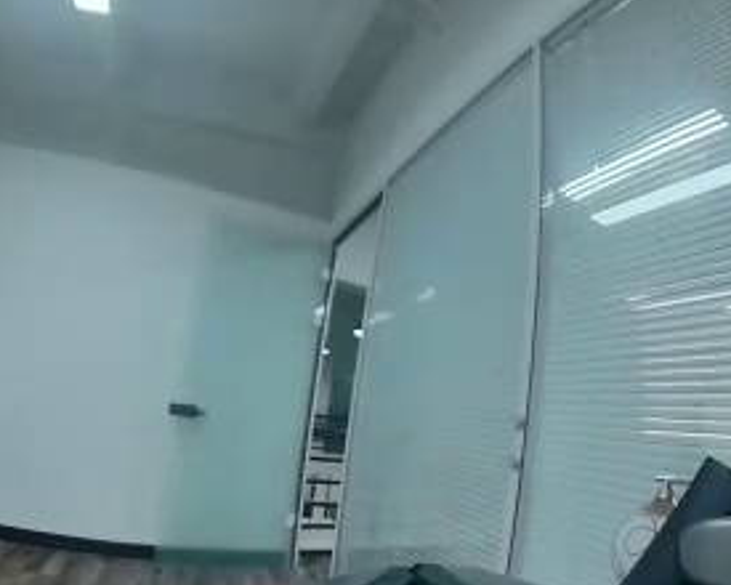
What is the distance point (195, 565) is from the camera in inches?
84.03

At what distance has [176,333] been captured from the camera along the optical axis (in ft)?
8.042

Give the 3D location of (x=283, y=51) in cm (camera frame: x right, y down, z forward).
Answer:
(-59.8, -169.6, 270.4)

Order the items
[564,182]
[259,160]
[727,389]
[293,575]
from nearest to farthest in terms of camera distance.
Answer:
[727,389] < [564,182] < [293,575] < [259,160]

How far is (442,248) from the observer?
1.426m

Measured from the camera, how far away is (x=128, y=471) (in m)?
2.155

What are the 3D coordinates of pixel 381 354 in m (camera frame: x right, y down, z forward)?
(0.065, 0.264, 1.684)

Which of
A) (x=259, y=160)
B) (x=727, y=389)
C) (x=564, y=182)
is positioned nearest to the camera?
(x=727, y=389)

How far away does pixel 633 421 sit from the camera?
0.613 metres

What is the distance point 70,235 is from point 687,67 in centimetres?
304.8

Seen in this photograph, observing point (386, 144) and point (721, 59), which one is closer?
point (721, 59)

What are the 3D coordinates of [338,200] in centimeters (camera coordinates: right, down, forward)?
(-19.6, -66.5, 293.8)

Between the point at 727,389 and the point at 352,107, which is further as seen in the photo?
the point at 352,107

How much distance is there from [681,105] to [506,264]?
1.899ft

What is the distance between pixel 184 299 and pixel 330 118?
180.6 cm

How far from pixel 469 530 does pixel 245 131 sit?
2955 millimetres

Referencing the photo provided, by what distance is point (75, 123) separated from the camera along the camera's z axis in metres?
2.506

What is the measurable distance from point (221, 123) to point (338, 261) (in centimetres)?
134.2

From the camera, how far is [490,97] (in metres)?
1.387

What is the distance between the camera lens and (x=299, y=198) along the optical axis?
9.705ft

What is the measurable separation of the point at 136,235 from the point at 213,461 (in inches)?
60.03

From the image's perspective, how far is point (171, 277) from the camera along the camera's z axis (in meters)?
2.521

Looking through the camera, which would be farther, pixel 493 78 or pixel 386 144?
pixel 386 144
